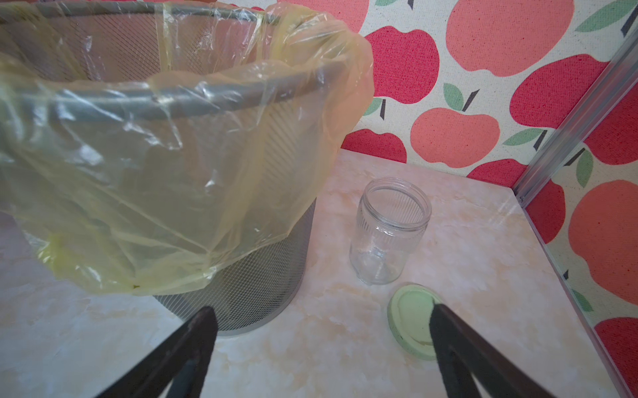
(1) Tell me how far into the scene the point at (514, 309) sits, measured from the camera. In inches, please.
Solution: 12 inches
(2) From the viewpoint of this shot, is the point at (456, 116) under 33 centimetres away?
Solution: Nope
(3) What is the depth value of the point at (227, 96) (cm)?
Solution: 8 centimetres
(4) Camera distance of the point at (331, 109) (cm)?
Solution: 12 centimetres
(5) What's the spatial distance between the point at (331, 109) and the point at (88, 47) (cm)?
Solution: 22 centimetres
